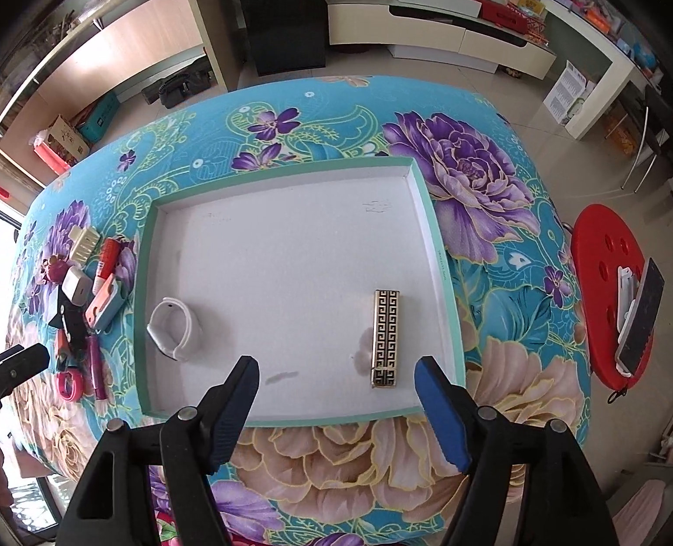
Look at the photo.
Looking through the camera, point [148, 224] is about 9.3 in away.
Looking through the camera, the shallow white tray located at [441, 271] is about 8.5 in away.
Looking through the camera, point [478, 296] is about 8.9 in away.
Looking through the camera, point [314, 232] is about 9.9 in away.
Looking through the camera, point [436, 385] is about 3.5 in away.
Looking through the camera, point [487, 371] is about 8.0 in away.
